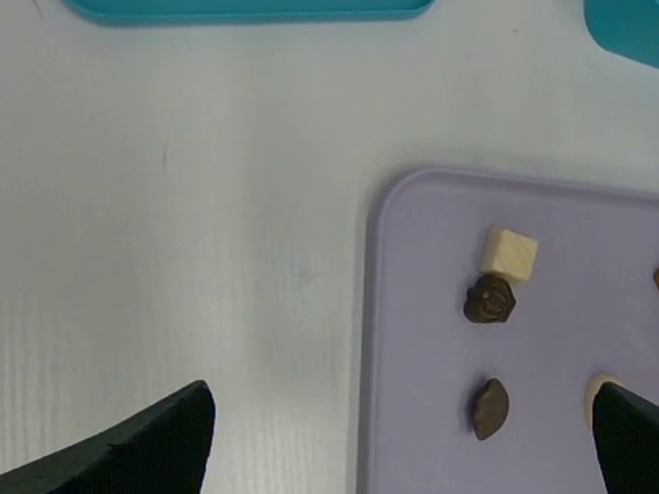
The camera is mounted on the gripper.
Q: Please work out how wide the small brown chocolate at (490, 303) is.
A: about 24 mm
